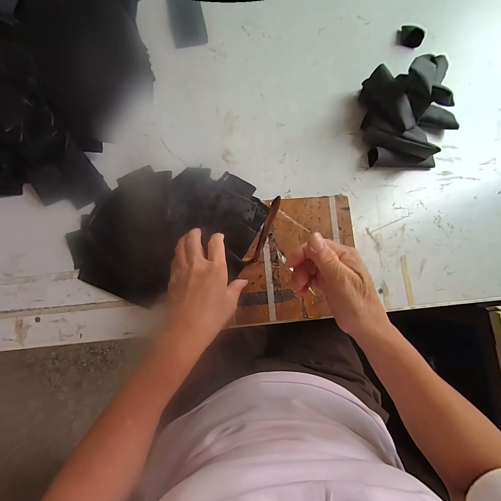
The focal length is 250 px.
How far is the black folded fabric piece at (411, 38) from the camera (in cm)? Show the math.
Edge pixels: (397, 36), (425, 36)
Physical size ≈ 4.8 cm
Size in pixels = 425 − 397 = 28 px
Depth = focal length × physical size / size in pixels = 250 × 4.8 / 28 = 42.9 cm
